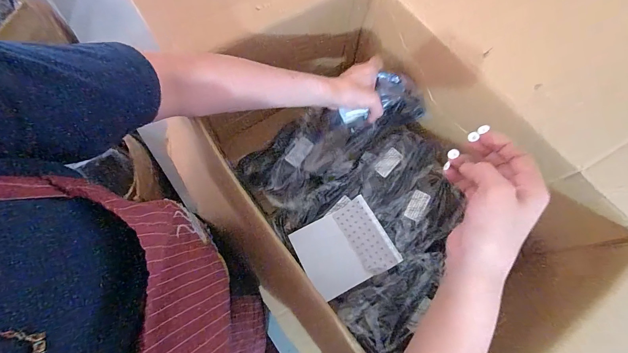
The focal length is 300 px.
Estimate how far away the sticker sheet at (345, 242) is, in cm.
49.6
